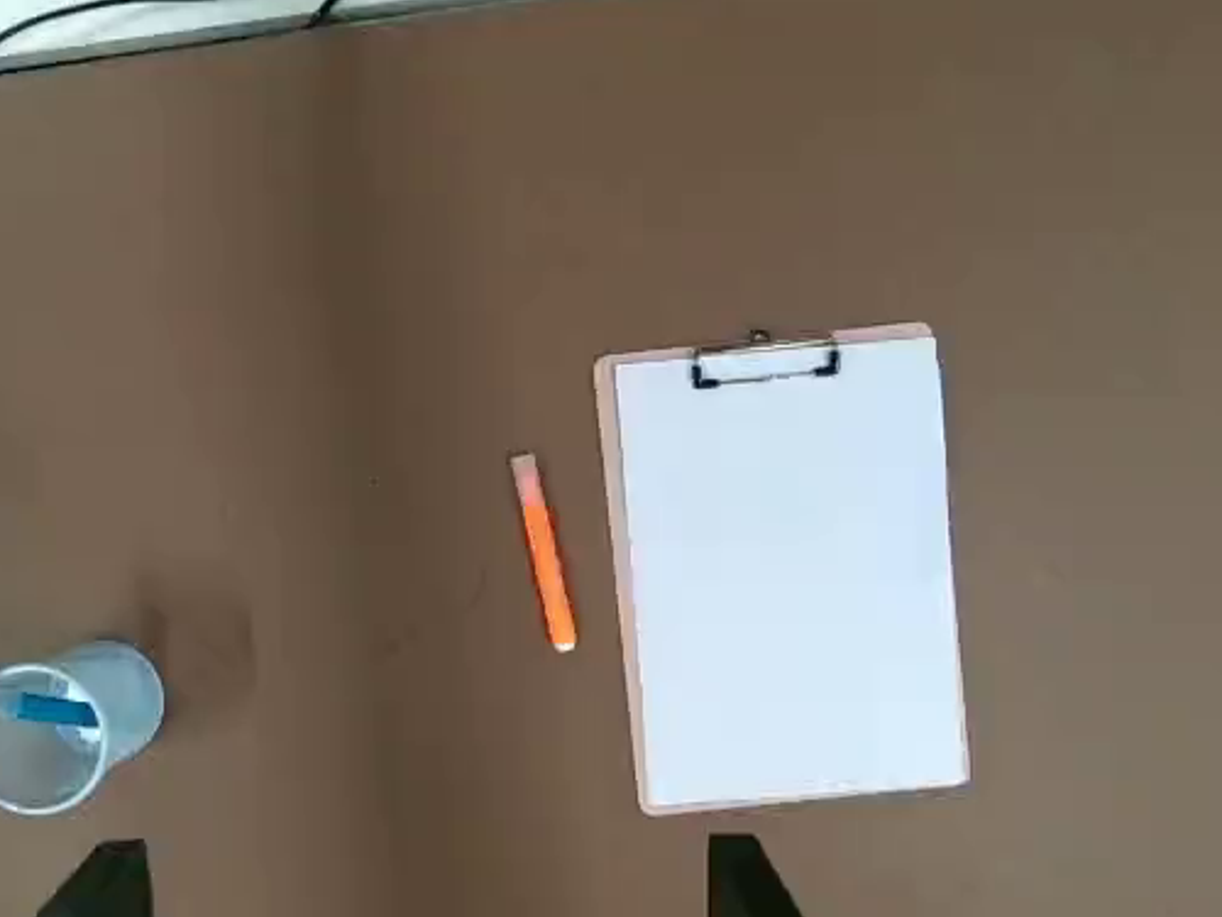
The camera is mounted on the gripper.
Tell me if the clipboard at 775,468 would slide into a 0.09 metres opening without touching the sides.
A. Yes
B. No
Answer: B
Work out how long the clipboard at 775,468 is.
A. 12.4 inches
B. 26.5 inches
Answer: A
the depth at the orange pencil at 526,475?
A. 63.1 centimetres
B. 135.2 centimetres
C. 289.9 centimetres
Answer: A
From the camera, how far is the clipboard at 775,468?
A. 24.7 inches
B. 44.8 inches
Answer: A
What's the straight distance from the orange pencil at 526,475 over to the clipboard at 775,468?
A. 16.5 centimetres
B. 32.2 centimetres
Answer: A
